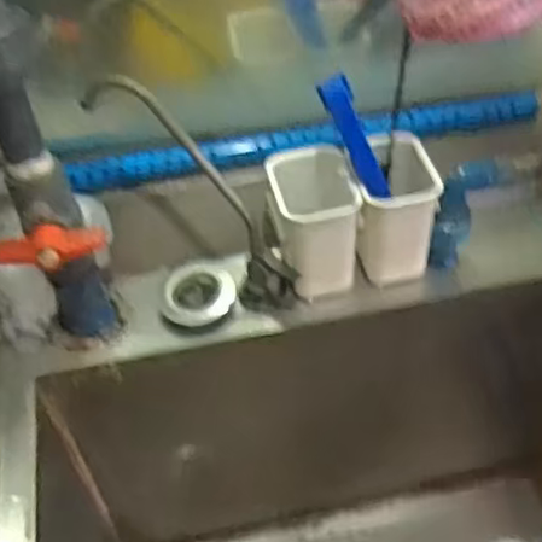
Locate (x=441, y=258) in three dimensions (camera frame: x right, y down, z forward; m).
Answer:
(0.162, -0.012, 0.736)

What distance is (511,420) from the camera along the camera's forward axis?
3.417ft

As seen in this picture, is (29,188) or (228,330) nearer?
(29,188)

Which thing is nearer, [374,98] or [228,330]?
[228,330]

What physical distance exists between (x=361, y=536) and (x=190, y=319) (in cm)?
41.7

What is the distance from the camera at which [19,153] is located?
2.011ft

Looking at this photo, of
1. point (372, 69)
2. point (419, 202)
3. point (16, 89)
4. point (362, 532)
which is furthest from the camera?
point (362, 532)

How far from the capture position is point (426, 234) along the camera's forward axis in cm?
70.5

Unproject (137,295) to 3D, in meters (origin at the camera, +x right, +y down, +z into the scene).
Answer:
(-0.126, 0.023, 0.752)

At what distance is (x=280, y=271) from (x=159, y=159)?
157 mm

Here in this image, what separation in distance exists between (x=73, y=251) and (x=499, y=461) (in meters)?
0.695

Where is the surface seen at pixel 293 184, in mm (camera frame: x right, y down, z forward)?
(21, -79, 710)

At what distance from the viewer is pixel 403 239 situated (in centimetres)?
70.1

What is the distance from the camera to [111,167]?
74.1cm

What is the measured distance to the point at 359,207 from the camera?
658 millimetres

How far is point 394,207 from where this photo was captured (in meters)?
0.673

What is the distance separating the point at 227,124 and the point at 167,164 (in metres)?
0.073

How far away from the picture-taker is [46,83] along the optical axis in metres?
0.748

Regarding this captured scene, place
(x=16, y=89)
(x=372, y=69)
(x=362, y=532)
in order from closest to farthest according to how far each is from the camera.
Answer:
(x=16, y=89)
(x=372, y=69)
(x=362, y=532)

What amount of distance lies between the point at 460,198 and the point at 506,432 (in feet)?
1.552

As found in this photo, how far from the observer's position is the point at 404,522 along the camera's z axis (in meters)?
0.962

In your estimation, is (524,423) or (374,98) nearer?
(374,98)

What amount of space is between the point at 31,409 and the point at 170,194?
0.735ft
